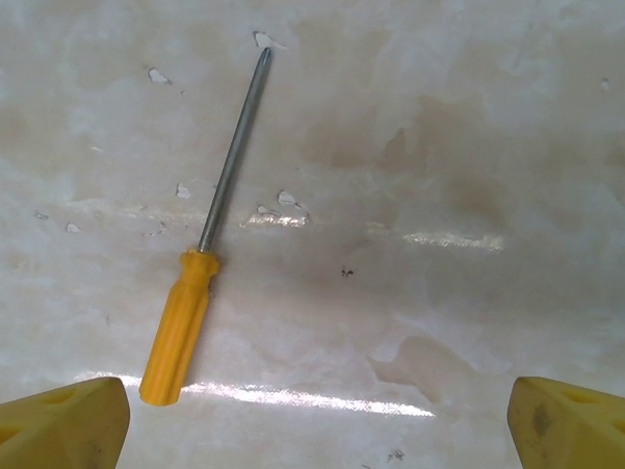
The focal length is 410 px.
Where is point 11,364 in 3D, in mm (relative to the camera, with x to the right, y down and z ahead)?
(-143, 62, 193)

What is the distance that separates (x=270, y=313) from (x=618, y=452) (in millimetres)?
143

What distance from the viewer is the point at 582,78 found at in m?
0.181

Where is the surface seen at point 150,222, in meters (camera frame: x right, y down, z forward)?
(-0.075, -0.006, 0.190)

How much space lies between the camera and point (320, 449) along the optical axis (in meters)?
0.187

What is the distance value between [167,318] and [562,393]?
0.146m

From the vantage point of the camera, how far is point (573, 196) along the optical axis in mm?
181

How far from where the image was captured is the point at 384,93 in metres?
0.185

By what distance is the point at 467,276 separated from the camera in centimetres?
18.3

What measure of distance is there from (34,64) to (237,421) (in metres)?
0.191

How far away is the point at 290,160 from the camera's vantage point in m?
0.187

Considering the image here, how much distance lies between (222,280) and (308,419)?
7.6 cm

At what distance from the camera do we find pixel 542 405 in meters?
0.080

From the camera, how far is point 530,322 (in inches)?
7.17
